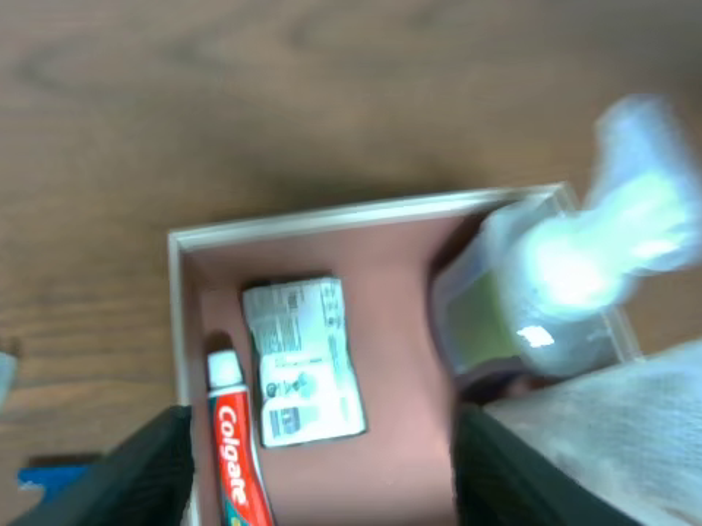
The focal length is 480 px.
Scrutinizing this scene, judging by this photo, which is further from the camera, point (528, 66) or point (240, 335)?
point (528, 66)

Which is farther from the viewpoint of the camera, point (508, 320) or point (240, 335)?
point (240, 335)

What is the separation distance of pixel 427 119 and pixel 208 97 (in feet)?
0.54

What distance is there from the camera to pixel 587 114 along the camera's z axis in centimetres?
39.2

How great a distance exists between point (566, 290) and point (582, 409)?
0.04 meters

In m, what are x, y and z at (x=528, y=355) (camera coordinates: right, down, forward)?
(0.073, 0.039, 0.203)

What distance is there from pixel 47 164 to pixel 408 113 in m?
0.26

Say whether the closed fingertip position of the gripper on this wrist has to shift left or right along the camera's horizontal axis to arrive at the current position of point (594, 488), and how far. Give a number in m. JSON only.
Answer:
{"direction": "right", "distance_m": 0.090}

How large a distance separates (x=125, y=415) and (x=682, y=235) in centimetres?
26.9

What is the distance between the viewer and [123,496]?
0.07 meters

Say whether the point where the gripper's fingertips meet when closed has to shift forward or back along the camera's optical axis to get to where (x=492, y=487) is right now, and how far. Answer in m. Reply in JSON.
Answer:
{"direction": "back", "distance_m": 0.028}

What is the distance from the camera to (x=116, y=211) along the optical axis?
30.1 cm

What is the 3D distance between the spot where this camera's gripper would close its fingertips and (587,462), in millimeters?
118

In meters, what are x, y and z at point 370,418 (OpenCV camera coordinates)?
(0.011, 0.091, 0.279)

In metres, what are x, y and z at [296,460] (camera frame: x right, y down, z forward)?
(-0.031, 0.111, 0.264)

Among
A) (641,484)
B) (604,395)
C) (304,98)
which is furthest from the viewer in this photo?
(304,98)

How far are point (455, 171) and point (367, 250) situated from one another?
128 mm

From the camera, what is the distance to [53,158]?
1.010 feet

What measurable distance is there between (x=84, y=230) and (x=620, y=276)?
293 mm

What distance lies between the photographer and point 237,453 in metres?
0.23

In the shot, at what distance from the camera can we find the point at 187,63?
1.160ft

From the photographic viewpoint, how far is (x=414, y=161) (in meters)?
0.35

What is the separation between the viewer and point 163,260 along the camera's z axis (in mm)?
294

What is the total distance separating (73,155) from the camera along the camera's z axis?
0.31 m

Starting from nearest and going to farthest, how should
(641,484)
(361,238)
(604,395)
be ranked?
(641,484)
(604,395)
(361,238)

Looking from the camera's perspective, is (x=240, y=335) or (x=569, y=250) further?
(x=240, y=335)

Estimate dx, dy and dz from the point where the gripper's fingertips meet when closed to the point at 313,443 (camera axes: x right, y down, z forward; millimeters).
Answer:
(-13, 69, 174)
